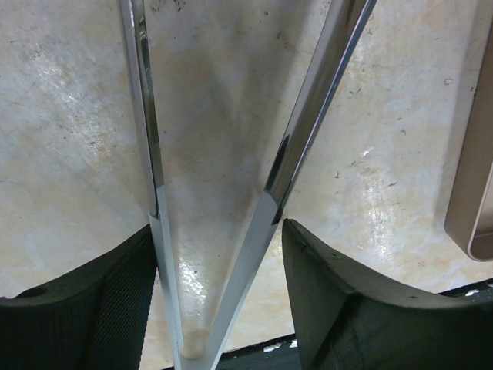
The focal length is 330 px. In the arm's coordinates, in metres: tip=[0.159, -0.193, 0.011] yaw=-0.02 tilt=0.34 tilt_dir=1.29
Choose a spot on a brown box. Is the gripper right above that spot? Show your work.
Brown box: pixel (492, 225)
Spot straight below the gripper: (219, 223)
Gap right in the picture ≈ 0.138 m
Gap up in the picture ≈ -0.009 m
Picture right, in the arm's axes = (cos(yaw), sin(yaw)) = (cos(-0.02), sin(-0.02)) = (1.000, -0.020)
Picture up, in the arm's axes = (-sin(yaw), cos(yaw)) = (0.020, 1.000)
Move = gap right × picture right + gap up × picture up = 0.138 × (1.000, -0.020) + (-0.009) × (0.020, 1.000) = (0.138, -0.012) m
Target = tip + move = (0.159, -0.193) + (0.138, -0.012) = (0.297, -0.205) m
Length of the move = √(0.138² + (-0.012)²) = 0.139 m
Lined up (within 0.02 m)? 0.139 ≥ 0.02, so no
